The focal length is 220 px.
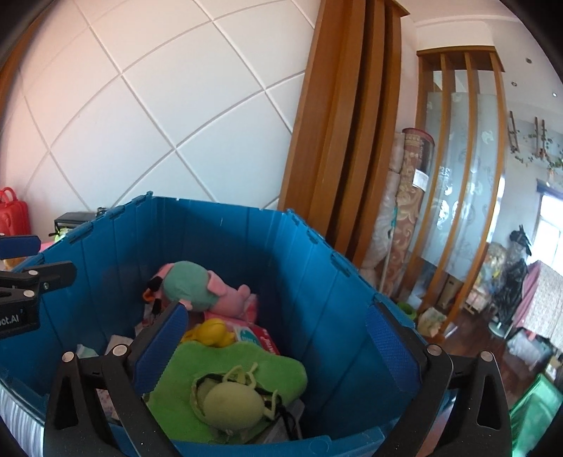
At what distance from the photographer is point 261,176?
845 mm

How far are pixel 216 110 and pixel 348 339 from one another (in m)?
0.81

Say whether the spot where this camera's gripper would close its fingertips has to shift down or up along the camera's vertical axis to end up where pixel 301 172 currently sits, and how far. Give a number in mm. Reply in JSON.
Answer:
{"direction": "up", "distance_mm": 293}

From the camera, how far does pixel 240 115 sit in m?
0.72

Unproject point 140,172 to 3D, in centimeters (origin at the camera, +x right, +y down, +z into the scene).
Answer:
(-49.7, -25.1, 65.1)

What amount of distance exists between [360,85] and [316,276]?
0.87m

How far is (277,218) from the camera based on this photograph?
0.59 metres

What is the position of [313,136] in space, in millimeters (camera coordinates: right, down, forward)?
(138, -393, 743)

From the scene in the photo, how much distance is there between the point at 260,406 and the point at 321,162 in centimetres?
79.4

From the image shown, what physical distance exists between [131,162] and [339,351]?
83.4 centimetres

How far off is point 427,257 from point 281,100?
1.23 metres

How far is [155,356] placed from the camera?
0.229ft

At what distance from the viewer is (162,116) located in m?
0.61

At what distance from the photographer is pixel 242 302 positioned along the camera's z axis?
16.42 inches

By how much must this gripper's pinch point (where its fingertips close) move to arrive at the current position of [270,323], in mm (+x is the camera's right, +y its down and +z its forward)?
(-15, 158, 356)

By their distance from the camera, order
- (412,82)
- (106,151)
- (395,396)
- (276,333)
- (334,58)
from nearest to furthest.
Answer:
(395,396) < (276,333) < (106,151) < (334,58) < (412,82)

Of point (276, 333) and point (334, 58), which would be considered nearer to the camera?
point (276, 333)

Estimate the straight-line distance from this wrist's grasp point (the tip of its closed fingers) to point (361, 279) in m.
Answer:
0.15

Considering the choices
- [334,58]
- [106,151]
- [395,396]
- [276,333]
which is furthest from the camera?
[334,58]

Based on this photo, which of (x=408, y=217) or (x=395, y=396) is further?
(x=408, y=217)

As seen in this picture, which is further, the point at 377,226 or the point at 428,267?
the point at 428,267

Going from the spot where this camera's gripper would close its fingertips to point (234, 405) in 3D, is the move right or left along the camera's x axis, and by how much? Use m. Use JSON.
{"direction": "left", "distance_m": 0.045}

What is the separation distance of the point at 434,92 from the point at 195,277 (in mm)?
1769

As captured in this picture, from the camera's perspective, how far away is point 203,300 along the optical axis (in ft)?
1.15

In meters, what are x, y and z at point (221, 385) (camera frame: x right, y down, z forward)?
(-0.063, 0.164, 0.201)

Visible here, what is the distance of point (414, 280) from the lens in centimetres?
125.1

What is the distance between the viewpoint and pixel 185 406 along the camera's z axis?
0.18m
